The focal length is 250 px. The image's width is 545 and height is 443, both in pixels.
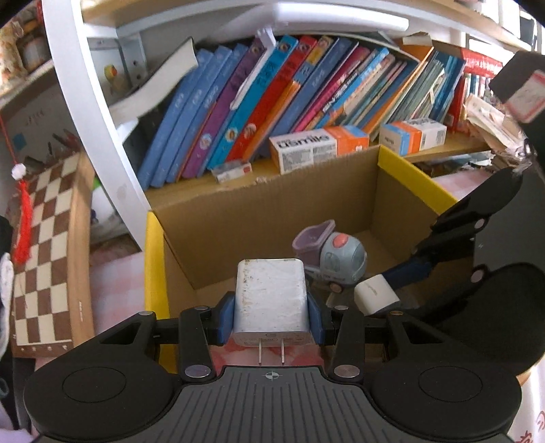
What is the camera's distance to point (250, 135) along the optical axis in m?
0.357

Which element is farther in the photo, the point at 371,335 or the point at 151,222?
the point at 151,222

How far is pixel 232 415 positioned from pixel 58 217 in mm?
326

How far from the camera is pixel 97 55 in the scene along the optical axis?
0.233m

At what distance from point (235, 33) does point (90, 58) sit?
172 millimetres

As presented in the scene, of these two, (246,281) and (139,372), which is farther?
(246,281)

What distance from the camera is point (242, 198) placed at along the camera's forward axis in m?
0.220

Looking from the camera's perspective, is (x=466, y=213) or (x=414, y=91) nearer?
(x=466, y=213)

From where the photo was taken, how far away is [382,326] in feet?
0.284

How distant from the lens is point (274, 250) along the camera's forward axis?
0.275m

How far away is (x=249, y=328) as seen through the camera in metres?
0.125

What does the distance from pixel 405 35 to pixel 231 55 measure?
41.5 cm

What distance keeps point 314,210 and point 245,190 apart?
0.078m

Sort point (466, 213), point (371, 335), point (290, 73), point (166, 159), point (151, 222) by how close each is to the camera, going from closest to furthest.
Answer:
point (371, 335)
point (466, 213)
point (151, 222)
point (290, 73)
point (166, 159)

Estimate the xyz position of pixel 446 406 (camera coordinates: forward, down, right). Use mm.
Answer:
(39, 40, 41)

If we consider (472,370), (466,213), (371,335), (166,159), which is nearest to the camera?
(472,370)

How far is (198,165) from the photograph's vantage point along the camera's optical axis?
0.364m

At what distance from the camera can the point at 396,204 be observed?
0.241 m

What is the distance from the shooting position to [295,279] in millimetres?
145

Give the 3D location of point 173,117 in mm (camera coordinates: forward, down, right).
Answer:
(312, -167, -142)

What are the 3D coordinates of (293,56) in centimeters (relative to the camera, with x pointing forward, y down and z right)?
(29.4, -25.3, 2.8)

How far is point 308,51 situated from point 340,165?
20.6 centimetres

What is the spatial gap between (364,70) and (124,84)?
42.5cm
